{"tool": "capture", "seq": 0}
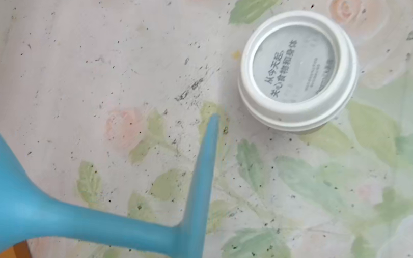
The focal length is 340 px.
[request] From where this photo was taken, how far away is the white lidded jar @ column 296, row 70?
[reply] 22.4 cm
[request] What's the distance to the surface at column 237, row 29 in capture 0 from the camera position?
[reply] 32.2 cm
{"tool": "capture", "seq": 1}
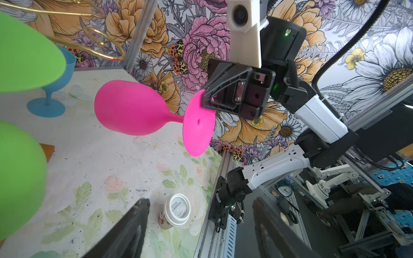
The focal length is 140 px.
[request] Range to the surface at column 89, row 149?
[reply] 40.9 cm
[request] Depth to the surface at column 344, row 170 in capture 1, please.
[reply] 106.8 cm
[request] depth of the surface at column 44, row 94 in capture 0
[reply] 38.9 cm
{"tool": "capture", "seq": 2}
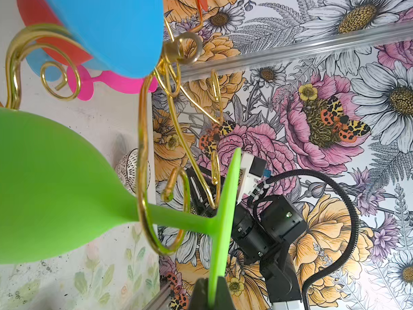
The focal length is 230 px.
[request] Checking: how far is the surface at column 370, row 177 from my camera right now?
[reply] 71.3 cm
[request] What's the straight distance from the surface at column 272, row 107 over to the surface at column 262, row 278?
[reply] 55.6 cm
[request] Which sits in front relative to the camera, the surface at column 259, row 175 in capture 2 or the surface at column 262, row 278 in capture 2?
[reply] the surface at column 259, row 175 in capture 2
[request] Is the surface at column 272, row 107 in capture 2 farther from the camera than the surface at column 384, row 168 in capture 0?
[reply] yes
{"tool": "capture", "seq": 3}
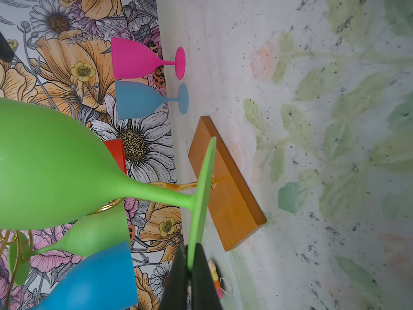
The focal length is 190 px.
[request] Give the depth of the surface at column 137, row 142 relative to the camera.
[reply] 61.6 cm
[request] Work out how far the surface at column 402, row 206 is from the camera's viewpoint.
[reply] 15.7 cm
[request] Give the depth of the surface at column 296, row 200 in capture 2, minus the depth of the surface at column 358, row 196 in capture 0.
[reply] 50.8 cm
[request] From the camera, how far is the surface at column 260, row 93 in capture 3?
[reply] 26.2 cm
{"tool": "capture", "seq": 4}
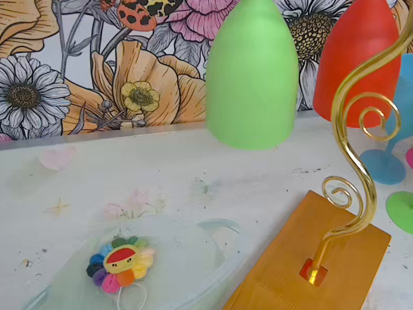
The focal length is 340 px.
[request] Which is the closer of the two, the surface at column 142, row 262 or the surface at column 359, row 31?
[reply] the surface at column 359, row 31
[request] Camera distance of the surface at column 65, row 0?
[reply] 49.3 cm
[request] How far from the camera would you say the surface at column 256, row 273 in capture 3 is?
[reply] 31.9 cm
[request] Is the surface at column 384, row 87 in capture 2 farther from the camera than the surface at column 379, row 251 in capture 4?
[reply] yes
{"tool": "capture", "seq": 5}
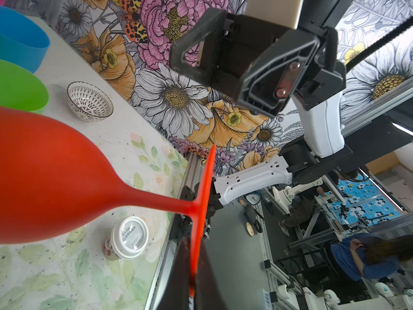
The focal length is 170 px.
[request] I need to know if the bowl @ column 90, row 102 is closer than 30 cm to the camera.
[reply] no
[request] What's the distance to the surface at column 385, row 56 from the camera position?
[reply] 58.9 cm
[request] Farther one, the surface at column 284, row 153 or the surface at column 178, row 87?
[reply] the surface at column 178, row 87
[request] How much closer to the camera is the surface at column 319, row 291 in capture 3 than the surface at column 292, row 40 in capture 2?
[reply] 53.7 cm
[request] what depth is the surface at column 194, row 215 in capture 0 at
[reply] 8.4 cm
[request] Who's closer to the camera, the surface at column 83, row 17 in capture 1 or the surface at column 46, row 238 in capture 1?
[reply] the surface at column 46, row 238 in capture 1
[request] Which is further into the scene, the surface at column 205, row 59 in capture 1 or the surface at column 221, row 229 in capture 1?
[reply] the surface at column 205, row 59 in capture 1
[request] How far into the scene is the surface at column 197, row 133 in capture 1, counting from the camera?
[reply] 17.3 cm
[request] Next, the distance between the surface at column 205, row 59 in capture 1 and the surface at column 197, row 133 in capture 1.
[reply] 63.0 cm
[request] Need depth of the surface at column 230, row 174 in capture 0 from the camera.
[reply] 29.1 cm
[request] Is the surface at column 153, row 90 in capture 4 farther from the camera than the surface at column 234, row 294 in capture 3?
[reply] yes
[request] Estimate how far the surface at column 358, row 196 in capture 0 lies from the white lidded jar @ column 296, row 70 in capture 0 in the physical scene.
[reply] 9.9 cm
